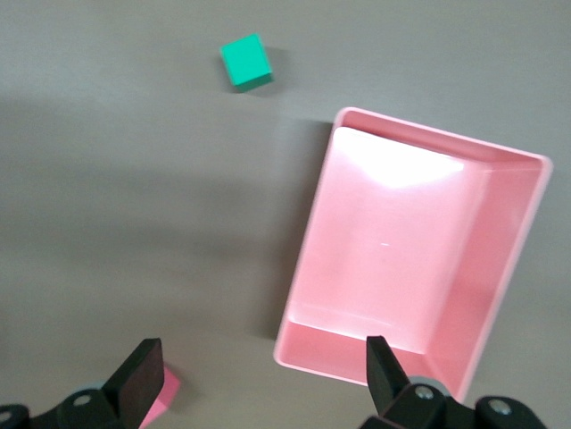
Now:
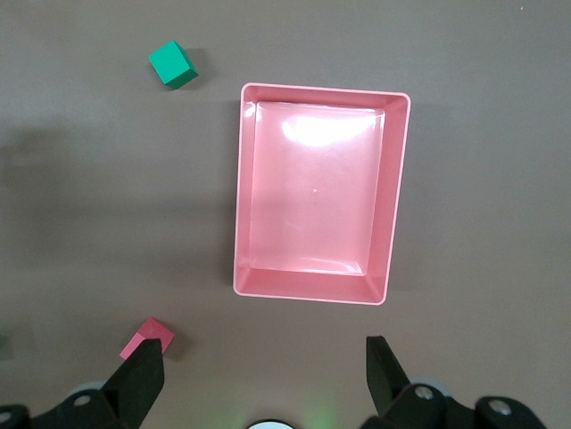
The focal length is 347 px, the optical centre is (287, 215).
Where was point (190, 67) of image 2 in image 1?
[269, 71]
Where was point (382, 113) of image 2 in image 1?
[486, 169]
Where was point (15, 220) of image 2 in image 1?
[13, 213]
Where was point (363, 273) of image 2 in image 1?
[423, 350]
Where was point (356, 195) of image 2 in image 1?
[434, 258]
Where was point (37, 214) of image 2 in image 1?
[42, 211]
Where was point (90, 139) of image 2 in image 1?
[124, 134]
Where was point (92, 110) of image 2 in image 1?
[134, 99]
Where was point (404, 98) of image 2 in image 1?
[540, 162]
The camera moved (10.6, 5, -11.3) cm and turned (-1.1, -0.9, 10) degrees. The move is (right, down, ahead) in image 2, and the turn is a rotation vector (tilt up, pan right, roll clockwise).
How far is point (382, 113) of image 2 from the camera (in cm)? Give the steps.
In image 1: (486, 169)
Lens distortion: small
Without the rotation = (486, 169) rotated by (1.1, 0.9, -10) degrees = (482, 127)
Shift in x = 482 - 382 = 100 px
Pixels from centre = 482 - 287 = 195 px
Depth = (focal length · move right - pixels from centre · move ahead) / shift = (347 · 10.6 - 195 · (-11.3)) / 100 = (3678.2 - (-2203.5)) / 100 = 5881.7 / 100 = 58.8 cm
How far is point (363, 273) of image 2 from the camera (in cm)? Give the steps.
In image 1: (423, 350)
Lens distortion: small
Without the rotation = (423, 350) rotated by (1.1, 0.9, -10) degrees = (449, 317)
Shift in x = 449 - 363 = 86 px
Pixels from centre = 449 - 287 = 162 px
Depth = (focal length · move right - pixels from centre · move ahead) / shift = (347 · 10.6 - 162 · (-11.3)) / 86 = (3678.2 - (-1830.6)) / 86 = 5508.8 / 86 = 64.1 cm
